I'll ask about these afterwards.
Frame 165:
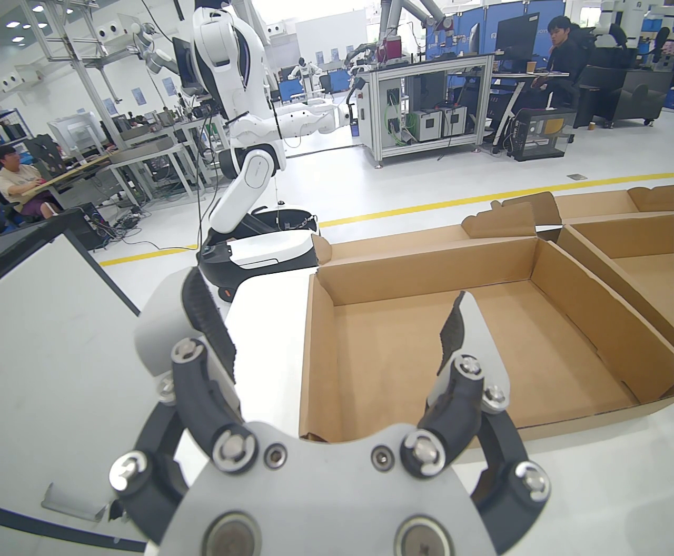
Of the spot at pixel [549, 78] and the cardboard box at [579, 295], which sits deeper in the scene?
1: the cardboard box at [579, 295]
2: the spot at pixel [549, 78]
2

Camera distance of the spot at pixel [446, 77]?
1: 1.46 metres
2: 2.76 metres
2

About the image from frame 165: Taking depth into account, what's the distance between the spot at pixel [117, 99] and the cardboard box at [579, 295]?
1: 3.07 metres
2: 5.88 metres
2

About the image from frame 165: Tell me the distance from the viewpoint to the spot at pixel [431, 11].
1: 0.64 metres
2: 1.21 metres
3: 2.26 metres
3

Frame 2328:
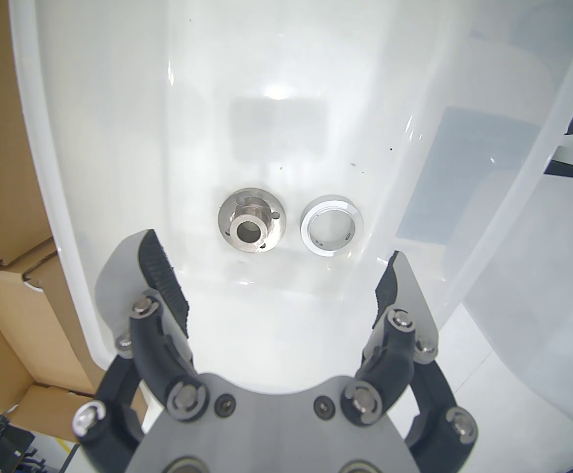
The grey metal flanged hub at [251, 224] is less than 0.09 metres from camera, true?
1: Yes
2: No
2

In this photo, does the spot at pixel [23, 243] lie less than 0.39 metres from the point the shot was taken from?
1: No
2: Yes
2

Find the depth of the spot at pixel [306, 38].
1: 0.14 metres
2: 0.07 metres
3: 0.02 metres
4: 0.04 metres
1

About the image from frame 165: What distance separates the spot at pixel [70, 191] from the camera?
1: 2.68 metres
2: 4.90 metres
1

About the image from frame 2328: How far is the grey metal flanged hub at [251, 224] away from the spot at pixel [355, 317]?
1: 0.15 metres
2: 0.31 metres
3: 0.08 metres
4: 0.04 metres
1

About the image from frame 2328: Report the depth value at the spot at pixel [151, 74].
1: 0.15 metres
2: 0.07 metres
1

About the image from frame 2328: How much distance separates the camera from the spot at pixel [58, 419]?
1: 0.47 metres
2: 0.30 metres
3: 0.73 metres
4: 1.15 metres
2

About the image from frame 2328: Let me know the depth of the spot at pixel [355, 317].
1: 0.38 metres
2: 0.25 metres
2

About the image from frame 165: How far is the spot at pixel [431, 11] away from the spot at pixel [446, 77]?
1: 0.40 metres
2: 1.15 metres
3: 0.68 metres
3

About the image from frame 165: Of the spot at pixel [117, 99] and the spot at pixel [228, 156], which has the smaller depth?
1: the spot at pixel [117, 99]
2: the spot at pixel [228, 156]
2

